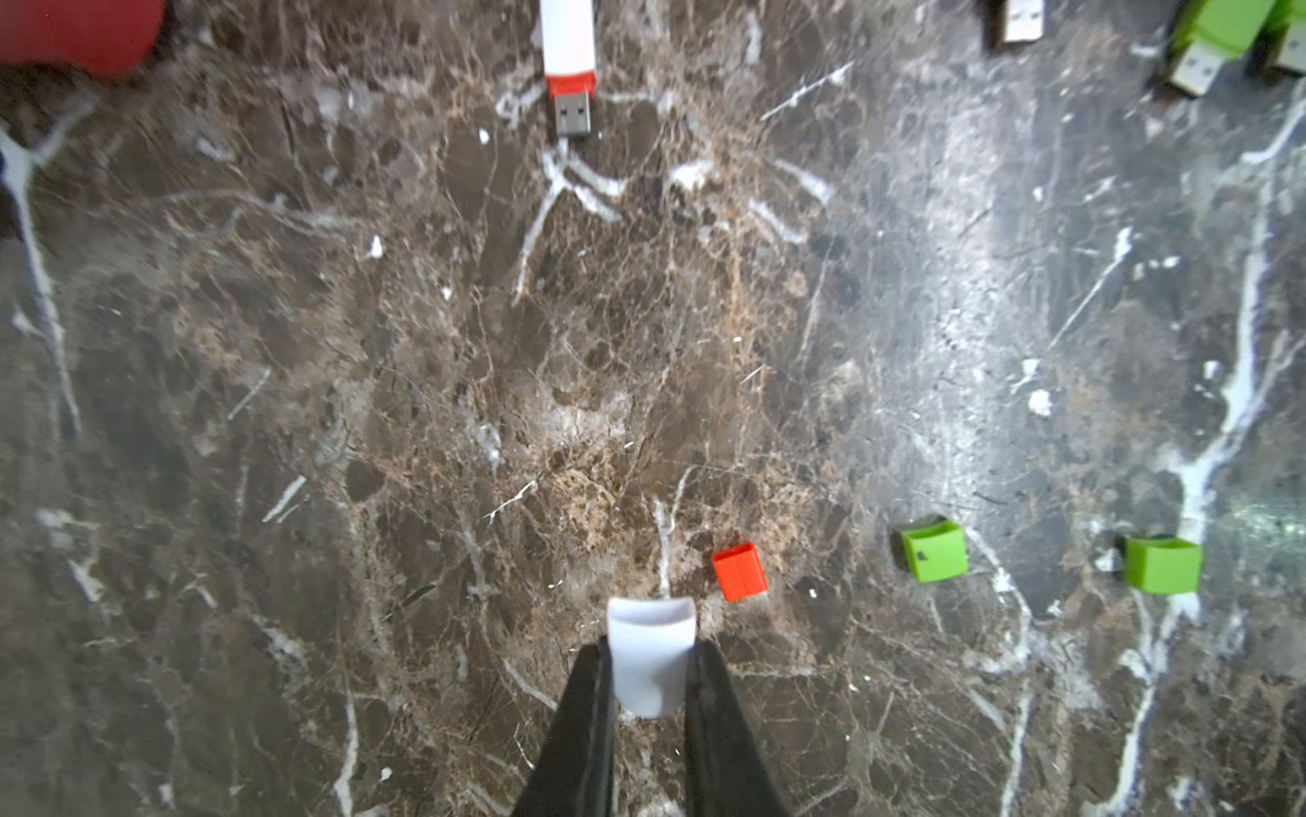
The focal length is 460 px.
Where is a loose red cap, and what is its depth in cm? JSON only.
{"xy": [740, 572], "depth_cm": 17.2}
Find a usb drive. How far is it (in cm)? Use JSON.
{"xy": [568, 43], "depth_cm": 15.6}
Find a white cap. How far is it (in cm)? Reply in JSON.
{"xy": [648, 627], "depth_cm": 8.9}
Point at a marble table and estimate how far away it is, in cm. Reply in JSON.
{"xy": [354, 389], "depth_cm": 18.2}
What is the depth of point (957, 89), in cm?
15.7
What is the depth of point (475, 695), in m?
0.192
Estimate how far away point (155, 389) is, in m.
0.187
